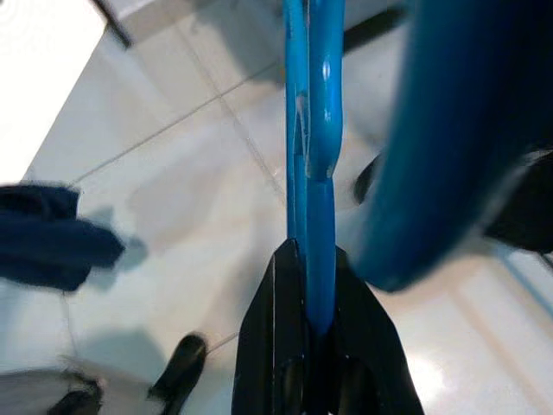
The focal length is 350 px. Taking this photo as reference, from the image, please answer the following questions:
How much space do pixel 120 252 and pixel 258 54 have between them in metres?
0.66

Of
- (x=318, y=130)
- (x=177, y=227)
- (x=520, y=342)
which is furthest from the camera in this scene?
(x=177, y=227)

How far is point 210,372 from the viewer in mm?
722

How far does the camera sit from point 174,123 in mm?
954

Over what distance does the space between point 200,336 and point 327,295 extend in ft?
2.48

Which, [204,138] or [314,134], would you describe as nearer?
[314,134]

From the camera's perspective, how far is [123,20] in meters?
1.03

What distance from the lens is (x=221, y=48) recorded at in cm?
101.0

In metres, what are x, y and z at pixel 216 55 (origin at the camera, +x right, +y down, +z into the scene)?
(-0.175, -0.420, 1.005)

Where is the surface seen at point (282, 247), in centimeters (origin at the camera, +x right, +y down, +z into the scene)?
(0.1, 1.2, 9.2)

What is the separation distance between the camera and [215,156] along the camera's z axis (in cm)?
89.5

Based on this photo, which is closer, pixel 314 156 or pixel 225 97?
pixel 314 156

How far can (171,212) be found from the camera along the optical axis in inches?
34.10

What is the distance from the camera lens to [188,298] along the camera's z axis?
30.77 inches

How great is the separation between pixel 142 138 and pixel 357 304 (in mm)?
985

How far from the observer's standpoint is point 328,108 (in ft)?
0.20

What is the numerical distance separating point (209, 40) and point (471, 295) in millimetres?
946

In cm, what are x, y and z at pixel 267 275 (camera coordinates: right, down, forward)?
(-0.2, 1.7, 8.2)

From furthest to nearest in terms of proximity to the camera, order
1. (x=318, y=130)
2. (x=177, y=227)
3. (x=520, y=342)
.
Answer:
(x=177, y=227)
(x=520, y=342)
(x=318, y=130)

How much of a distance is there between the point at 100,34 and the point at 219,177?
0.72m

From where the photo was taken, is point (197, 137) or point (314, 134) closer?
point (314, 134)

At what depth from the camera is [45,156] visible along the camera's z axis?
0.99 meters

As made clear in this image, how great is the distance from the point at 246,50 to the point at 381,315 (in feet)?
3.38
